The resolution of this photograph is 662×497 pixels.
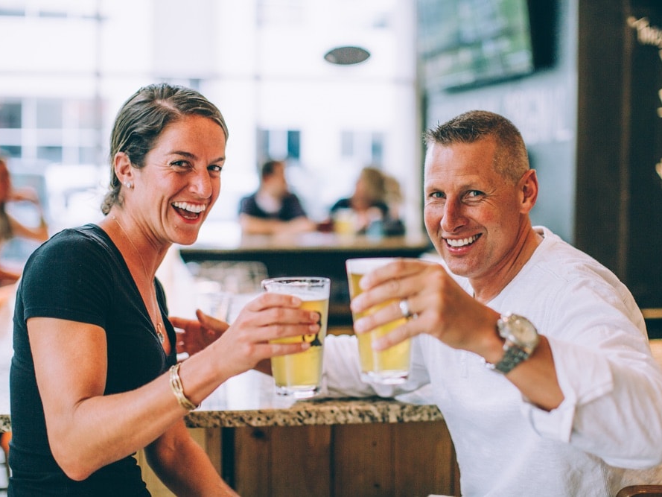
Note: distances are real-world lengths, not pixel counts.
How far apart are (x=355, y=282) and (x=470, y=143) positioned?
586 mm

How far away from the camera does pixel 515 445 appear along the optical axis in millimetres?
1415

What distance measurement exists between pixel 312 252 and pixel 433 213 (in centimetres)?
473

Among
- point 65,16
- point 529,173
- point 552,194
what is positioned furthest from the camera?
point 65,16

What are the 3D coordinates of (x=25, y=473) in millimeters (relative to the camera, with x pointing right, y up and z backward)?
(-589, -434, -1359)

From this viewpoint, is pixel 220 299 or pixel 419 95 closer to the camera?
pixel 220 299

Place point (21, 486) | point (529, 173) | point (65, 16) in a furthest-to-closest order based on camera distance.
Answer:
point (65, 16) → point (529, 173) → point (21, 486)

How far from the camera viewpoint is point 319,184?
28.3ft

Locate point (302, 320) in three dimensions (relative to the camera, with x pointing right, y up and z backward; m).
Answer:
(-0.04, -0.11, -1.06)

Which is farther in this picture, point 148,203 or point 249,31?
point 249,31

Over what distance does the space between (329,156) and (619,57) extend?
16.1 feet

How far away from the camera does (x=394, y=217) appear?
690 cm

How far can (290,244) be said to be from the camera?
6242mm

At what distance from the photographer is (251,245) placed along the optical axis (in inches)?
242

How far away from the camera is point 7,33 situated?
761 cm

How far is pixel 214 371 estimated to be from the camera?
3.68 ft

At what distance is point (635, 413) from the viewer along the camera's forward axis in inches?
40.4

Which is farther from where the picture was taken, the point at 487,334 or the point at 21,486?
the point at 21,486

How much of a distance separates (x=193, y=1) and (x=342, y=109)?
6.82ft

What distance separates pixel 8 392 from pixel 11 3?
7.20 m

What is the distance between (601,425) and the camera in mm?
1013

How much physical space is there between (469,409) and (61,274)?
853mm

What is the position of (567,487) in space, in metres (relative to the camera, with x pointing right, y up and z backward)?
(0.46, -0.47, -1.35)
